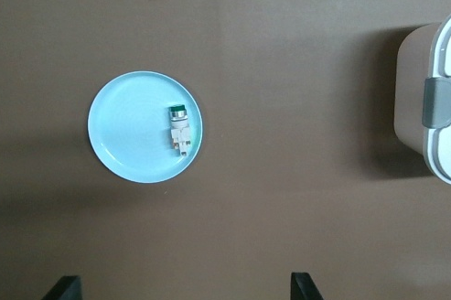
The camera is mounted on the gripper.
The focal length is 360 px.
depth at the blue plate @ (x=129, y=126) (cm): 58.5
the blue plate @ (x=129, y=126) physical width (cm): 18.4
